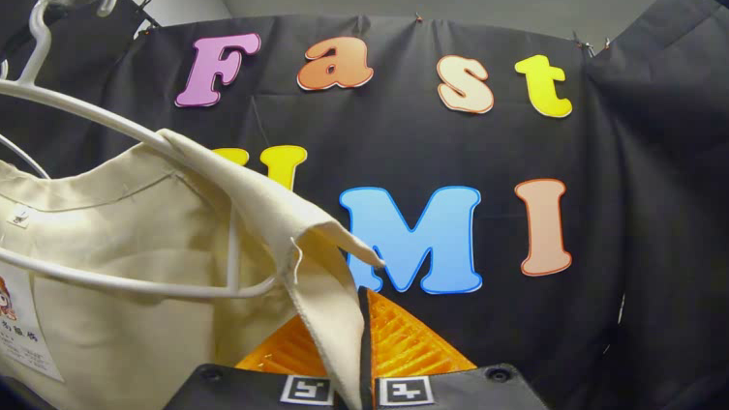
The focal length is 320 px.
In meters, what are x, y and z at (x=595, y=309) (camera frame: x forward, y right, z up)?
(0.623, 0.619, -0.357)

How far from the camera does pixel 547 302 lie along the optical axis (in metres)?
0.67

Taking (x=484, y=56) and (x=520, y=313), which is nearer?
(x=520, y=313)

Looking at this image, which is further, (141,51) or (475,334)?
(141,51)

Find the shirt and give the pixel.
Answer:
(122, 228)

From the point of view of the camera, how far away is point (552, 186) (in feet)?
2.40

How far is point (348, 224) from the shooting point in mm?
721

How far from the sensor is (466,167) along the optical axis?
0.76 meters

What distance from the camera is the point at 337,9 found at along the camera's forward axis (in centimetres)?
213.2

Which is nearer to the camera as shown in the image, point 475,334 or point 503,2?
point 475,334

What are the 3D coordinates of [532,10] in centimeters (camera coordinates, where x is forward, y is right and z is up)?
(182.7, 146.8, 178.2)

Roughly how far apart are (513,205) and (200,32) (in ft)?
4.16

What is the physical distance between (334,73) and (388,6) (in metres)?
1.88

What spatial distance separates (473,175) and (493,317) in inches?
16.08

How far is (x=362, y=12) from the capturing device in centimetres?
214.8

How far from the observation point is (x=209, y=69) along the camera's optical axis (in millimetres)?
840

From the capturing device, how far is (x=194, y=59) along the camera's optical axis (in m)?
0.85

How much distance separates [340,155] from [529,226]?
52.7cm
